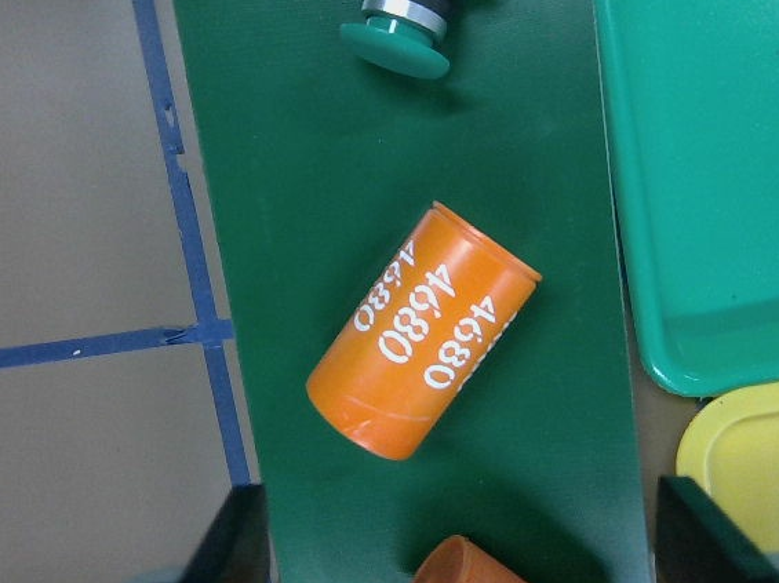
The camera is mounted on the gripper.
Input: how long is the thing, the green cap
A rough figure will do. Tell me briefly.
Output: It's 38 millimeters long.
Input: The green cap is how far from the camera? A rough figure will do. Tell me briefly.
Output: It's 206 millimeters away.
